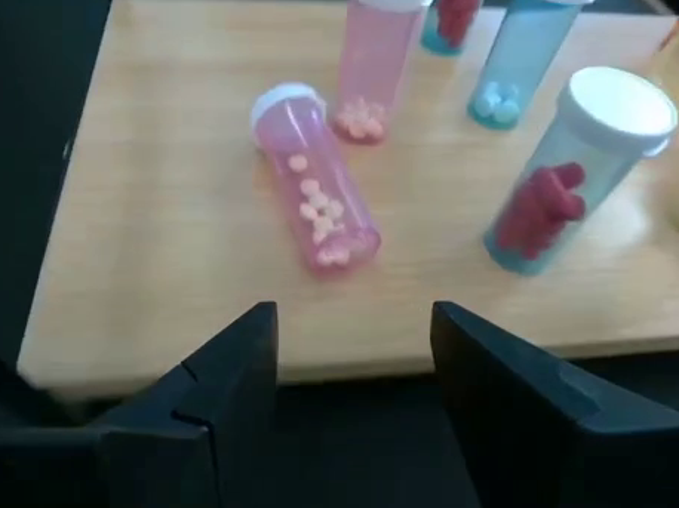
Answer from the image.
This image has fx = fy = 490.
Compute the up-down displacement of the pink bottle at x=316, y=203 from the gripper's pointing axis in the tool frame.
Answer:
1.0 centimetres up
What lateral correction lines the TCP up with the pink bottle at x=316, y=203?
Answer:
1.2 centimetres to the left
What is the projected distance from the fingertips to the pink bottle at x=316, y=203 along the approach direction?
Answer:
6.9 centimetres
